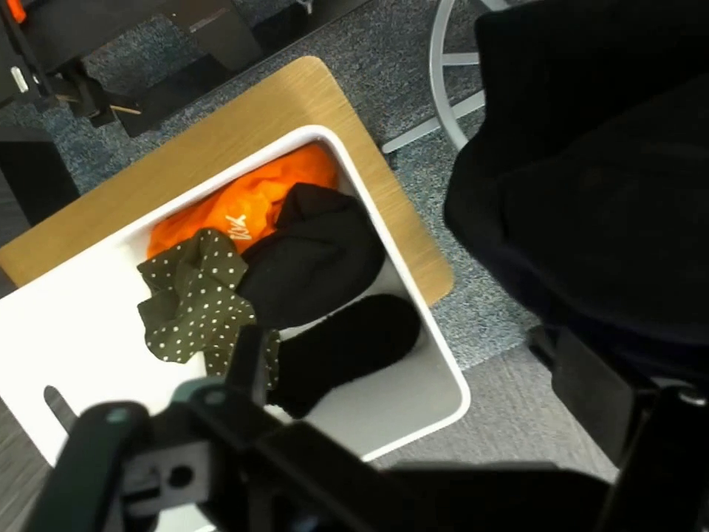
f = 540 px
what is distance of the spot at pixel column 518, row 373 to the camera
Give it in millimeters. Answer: 1443 mm.
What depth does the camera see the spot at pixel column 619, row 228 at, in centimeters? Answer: 22.5 cm.
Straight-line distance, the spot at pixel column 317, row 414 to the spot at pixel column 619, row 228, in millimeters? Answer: 468 mm.
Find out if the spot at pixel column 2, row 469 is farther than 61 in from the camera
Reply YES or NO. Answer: NO.
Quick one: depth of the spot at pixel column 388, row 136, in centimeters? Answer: 124.3 cm.
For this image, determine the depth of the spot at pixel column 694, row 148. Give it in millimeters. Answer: 194 mm.
